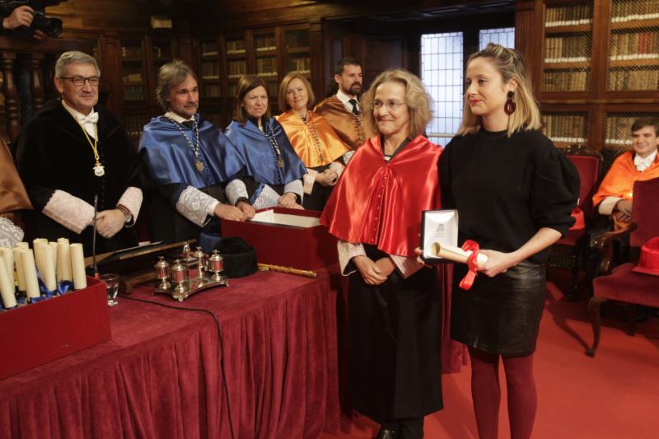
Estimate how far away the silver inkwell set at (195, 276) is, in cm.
235.7
